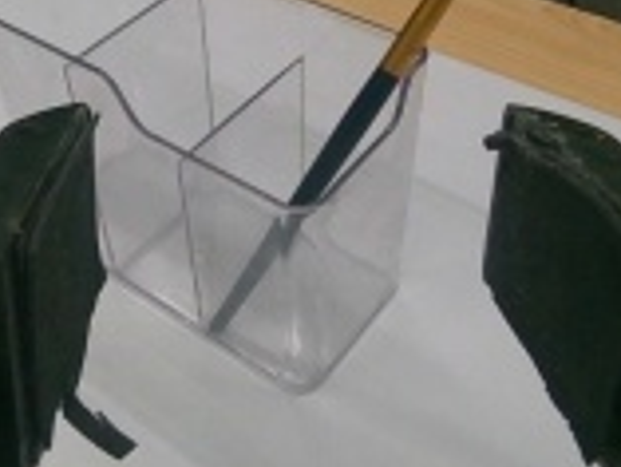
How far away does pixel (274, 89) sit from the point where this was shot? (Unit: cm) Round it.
Roughly 26 cm
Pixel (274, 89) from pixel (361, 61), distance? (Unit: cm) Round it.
Roughly 3 cm
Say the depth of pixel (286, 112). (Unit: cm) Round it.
Roughly 27 cm
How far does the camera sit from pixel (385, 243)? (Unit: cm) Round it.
Roughly 27 cm
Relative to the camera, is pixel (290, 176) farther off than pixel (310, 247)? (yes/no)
Yes
